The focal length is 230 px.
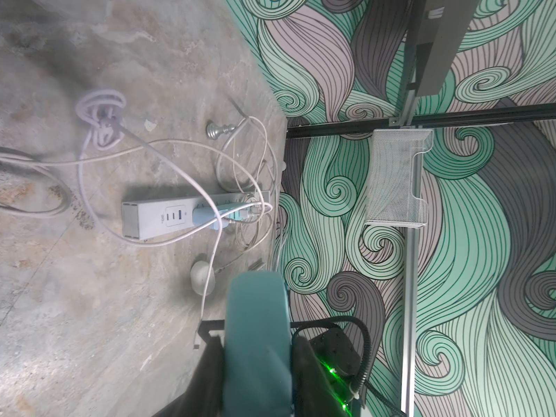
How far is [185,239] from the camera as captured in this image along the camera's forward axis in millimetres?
386

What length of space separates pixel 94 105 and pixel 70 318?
0.22 metres

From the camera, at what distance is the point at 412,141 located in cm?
75.4

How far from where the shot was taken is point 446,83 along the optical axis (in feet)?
2.21

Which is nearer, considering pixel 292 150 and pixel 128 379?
pixel 128 379

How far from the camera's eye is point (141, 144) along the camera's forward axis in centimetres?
29.3

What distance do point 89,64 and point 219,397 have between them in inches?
12.46

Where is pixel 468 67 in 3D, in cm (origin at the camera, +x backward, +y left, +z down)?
(-62.3, -45.6, -31.8)

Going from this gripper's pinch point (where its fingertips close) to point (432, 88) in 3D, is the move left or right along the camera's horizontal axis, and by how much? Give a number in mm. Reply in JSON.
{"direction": "right", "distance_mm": 287}

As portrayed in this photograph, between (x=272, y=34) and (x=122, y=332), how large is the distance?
0.63 meters

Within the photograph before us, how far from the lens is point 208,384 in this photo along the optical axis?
2.64 inches

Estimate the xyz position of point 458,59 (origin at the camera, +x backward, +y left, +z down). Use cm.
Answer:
(-60.2, -42.0, -32.7)

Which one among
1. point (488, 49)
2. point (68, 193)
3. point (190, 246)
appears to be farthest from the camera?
point (488, 49)

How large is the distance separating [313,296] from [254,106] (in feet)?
1.94

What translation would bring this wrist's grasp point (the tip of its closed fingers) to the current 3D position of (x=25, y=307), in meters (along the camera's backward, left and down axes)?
(-0.096, 0.222, 0.033)

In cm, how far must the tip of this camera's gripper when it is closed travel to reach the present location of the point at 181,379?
40.8

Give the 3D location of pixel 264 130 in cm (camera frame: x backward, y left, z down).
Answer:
(-66.6, 4.0, -20.5)

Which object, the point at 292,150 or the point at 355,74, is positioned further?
the point at 292,150

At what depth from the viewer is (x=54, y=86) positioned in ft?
0.67

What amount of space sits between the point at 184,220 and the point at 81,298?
0.15 metres

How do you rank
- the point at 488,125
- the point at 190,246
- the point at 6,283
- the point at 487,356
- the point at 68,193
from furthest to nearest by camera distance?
the point at 488,125 → the point at 487,356 → the point at 190,246 → the point at 68,193 → the point at 6,283

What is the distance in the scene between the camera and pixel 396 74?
665mm

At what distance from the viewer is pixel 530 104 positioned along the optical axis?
72.6 cm

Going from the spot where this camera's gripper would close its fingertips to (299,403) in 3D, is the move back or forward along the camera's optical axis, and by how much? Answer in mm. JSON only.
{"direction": "back", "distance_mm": 21}

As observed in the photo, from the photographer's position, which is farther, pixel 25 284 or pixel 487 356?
pixel 487 356

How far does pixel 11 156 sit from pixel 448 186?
3.061 ft

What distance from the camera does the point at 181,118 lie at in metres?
0.37
